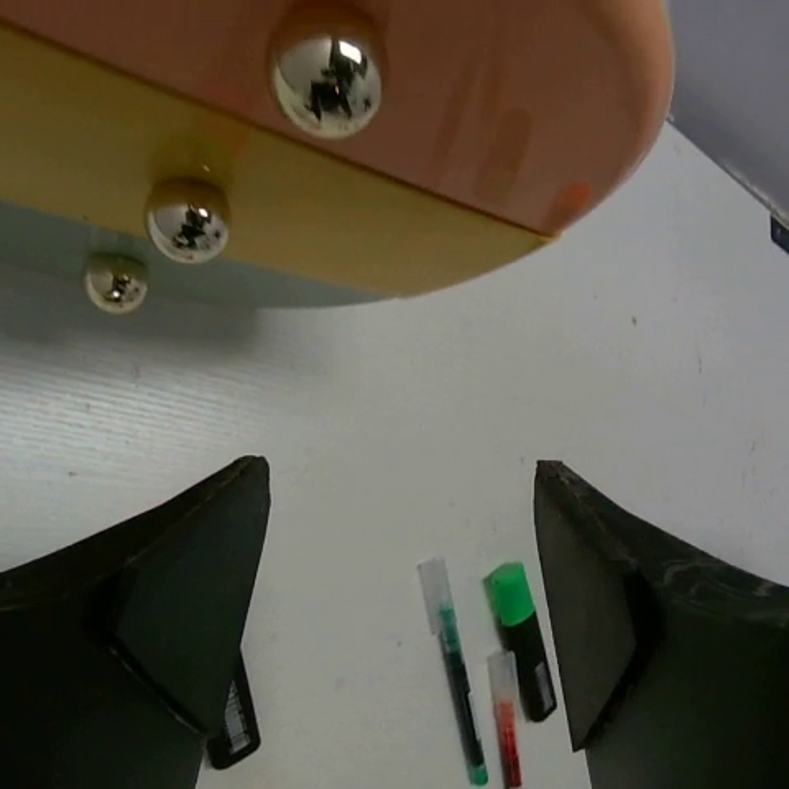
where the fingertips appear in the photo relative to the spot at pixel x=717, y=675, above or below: above
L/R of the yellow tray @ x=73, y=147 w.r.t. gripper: left
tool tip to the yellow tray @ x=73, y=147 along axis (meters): 0.06
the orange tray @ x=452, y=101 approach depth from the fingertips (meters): 0.06
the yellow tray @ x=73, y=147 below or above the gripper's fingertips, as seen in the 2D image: above
